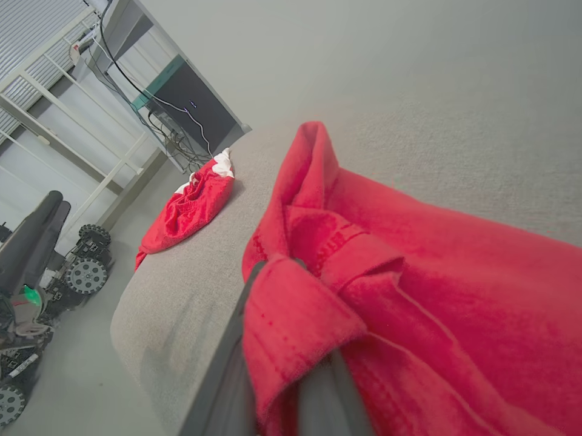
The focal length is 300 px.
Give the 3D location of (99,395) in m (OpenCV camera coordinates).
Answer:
(-0.686, 0.635, 0.971)

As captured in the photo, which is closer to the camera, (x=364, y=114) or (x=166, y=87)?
(x=364, y=114)

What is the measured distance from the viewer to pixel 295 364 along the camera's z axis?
5.8 centimetres

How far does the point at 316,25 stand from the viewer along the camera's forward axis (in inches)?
26.23

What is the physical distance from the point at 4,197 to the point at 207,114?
1496 millimetres

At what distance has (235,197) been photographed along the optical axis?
42.1cm

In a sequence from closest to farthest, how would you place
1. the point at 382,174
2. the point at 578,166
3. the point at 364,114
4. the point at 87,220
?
the point at 578,166, the point at 382,174, the point at 364,114, the point at 87,220

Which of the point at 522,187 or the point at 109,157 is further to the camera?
the point at 109,157

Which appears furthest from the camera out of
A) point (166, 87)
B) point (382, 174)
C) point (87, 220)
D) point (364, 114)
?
point (87, 220)

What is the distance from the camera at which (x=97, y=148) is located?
2095 millimetres

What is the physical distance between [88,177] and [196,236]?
7.075 feet

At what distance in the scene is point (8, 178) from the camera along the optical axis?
1.82 meters

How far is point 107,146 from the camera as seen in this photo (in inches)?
83.72

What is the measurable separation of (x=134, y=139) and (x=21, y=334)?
2349mm

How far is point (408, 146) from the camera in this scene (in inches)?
10.76

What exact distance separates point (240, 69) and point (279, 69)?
13.7 centimetres

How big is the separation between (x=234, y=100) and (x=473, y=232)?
96.4cm

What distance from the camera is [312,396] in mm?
55

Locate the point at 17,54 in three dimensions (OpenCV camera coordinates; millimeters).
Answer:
(-1649, -993, 1725)

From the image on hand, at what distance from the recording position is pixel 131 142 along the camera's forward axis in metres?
2.22

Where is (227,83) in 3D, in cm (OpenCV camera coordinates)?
(-19.7, -41.5, 94.0)

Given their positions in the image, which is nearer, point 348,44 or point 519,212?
point 519,212
